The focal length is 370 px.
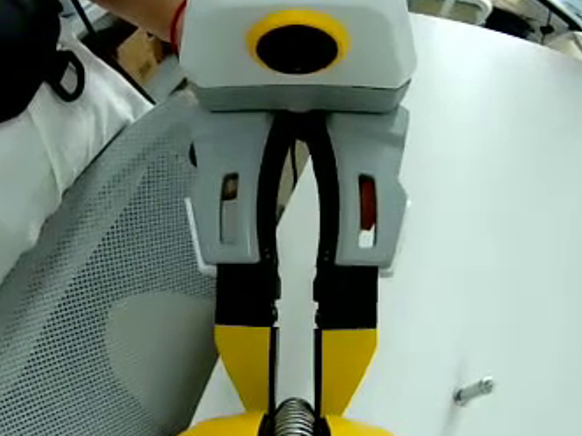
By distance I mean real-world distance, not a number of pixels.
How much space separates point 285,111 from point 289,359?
8.52 inches

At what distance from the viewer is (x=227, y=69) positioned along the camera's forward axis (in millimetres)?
107

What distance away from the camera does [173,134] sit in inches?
11.40

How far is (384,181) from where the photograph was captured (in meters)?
0.132

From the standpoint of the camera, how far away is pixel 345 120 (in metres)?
0.136

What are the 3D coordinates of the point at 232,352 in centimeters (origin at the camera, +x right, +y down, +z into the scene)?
(-2.0, 4.7, 12.3)

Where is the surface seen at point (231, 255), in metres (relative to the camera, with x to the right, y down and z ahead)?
(-0.021, 0.013, 0.130)

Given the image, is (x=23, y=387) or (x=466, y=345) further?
(x=466, y=345)

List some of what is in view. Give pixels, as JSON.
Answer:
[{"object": "mesh chair", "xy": [57, 385]}]

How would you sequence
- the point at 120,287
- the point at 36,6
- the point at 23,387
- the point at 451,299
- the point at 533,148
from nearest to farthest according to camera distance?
the point at 36,6 < the point at 23,387 < the point at 120,287 < the point at 451,299 < the point at 533,148

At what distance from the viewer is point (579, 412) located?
22.1 centimetres

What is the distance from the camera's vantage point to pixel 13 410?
0.592 feet

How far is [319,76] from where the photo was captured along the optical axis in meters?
0.110

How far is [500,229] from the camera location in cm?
33.3

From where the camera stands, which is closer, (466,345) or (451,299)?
(466,345)

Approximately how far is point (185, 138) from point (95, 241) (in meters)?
0.112

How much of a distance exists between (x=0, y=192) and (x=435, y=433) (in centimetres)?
33.5

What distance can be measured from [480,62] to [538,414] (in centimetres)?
49.6
